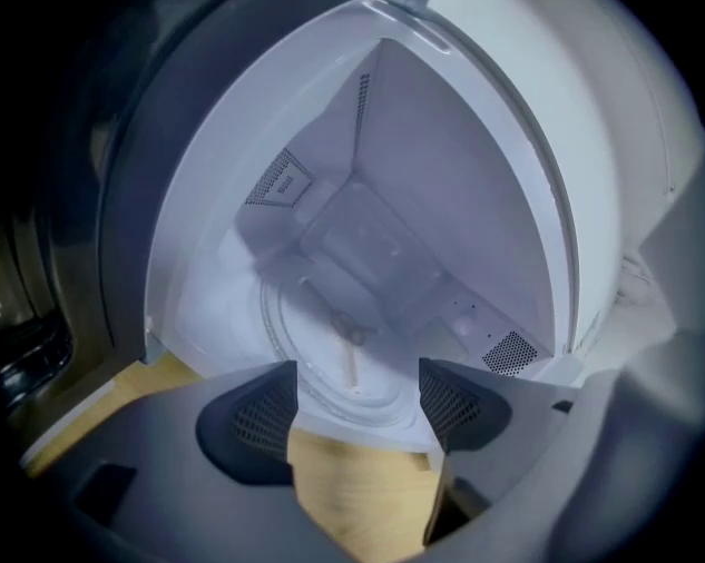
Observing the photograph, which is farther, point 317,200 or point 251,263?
point 317,200

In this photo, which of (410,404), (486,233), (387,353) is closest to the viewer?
(486,233)

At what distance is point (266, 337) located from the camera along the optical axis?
0.12 meters

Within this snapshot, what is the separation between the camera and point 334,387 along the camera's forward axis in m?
0.13

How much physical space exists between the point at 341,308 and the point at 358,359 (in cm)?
8.3

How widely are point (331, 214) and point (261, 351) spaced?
0.840ft

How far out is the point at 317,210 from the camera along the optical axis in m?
0.28

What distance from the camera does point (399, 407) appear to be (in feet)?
0.54

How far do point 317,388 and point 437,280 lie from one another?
0.924ft

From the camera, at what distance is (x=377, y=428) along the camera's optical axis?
12.0cm

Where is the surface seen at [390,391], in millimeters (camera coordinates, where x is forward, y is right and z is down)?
(181, 46, 135)

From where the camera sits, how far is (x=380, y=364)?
0.706ft

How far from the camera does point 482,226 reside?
0.14 m

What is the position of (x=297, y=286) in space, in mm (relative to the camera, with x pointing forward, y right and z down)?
(208, -69, 6)

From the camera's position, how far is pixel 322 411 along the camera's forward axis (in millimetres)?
104

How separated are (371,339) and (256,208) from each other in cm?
22.6

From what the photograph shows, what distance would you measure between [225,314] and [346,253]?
251mm

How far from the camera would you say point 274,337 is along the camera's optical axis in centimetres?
12.9

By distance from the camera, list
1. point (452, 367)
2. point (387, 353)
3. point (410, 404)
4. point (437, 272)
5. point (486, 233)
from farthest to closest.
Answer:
point (437, 272) > point (387, 353) > point (410, 404) > point (486, 233) > point (452, 367)

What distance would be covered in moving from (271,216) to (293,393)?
17.3 centimetres

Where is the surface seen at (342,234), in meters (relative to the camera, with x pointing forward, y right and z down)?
(0.314, -0.019, -0.091)

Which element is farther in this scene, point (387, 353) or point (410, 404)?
point (387, 353)

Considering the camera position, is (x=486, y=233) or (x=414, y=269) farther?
(x=414, y=269)
